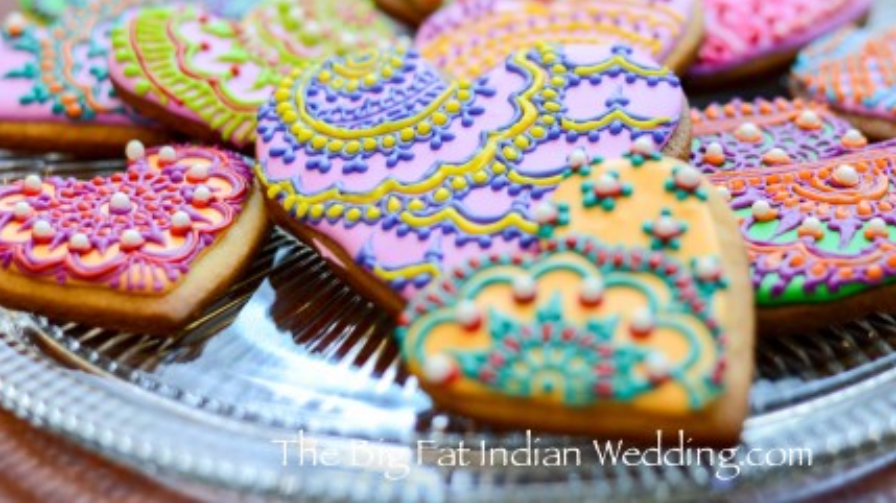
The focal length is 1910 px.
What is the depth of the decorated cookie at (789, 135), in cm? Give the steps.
Edge pixels: (690, 158), (866, 138)
Real span ≈ 3.8 cm
Span in the image = √((866 − 690)² + (158 − 138)²) = 177 px
Distance from the camera = focal length × real span ÷ span in the image = 1910 × 3.8 ÷ 177 = 41.0 cm
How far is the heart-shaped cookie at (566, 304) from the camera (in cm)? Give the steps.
Edge pixels: (398, 317), (755, 317)
Real span ≈ 6.3 cm
Span in the image = 755 − 398 = 357 px
Distance from the camera = focal length × real span ÷ span in the image = 1910 × 6.3 ÷ 357 = 33.7 cm
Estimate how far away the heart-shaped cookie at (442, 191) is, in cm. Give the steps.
Edge pixels: (281, 221), (626, 46)
Real span ≈ 7.7 cm
Span in the image = √((626 − 281)² + (221 − 46)²) = 387 px
Distance from the camera = focal length × real span ÷ span in the image = 1910 × 7.7 ÷ 387 = 38.0 cm
